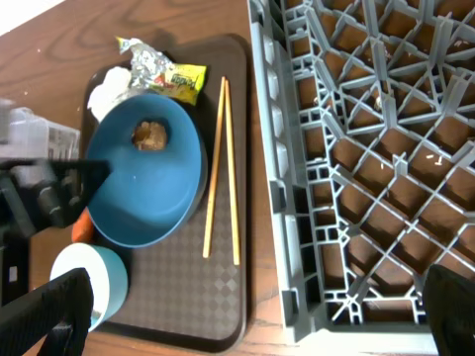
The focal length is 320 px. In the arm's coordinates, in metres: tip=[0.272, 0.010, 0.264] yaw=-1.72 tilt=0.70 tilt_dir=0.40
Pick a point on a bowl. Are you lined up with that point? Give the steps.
Bowl: pixel (145, 201)
Going straight down, the gripper lands at: (362, 245)
Offset right in the image ≈ -0.297 m
Offset up in the image ≈ 0.052 m
Image right, in the arm's axes = (cos(yaw), sin(yaw)) = (cos(-1.72), sin(-1.72)) = (-0.149, -0.989)
Image up, in the arm's axes = (-sin(yaw), cos(yaw)) = (0.989, -0.149)
Move = offset right × image right + offset up × image up = -0.297 × (-0.149, -0.989) + 0.052 × (0.989, -0.149) = (0.096, 0.286) m
Goal = tip + move = (0.272, 0.010) + (0.096, 0.286) = (0.368, 0.296) m
Length of the move = √(0.096² + 0.286²) = 0.302 m
Lined up (within 0.02 m)? 0.302 ≥ 0.02, so no
